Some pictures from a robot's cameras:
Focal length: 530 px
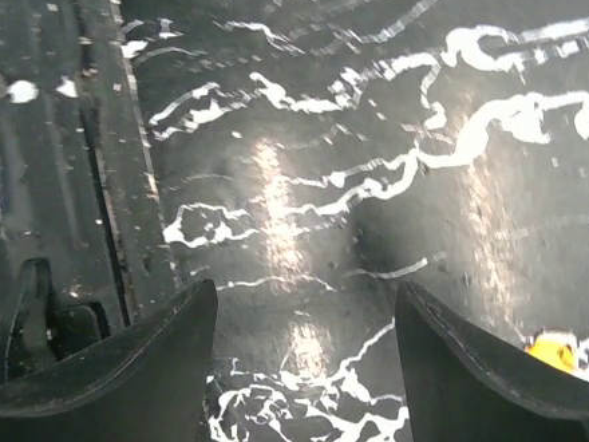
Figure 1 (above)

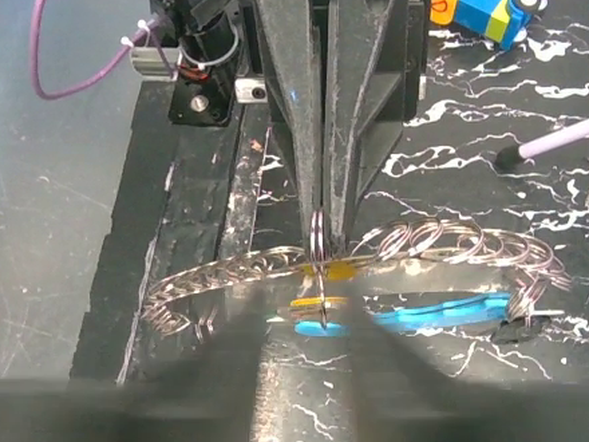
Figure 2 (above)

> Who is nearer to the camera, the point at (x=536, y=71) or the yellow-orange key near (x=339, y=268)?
The yellow-orange key near (x=339, y=268)
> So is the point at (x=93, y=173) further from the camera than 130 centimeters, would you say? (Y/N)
N
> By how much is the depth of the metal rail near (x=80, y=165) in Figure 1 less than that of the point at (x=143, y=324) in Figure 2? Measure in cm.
19.9 centimeters
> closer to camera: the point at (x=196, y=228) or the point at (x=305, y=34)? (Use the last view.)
The point at (x=305, y=34)
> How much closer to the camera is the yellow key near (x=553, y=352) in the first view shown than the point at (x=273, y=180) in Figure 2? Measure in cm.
28.1 centimeters
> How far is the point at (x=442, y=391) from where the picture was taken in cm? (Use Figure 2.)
7.5 centimeters
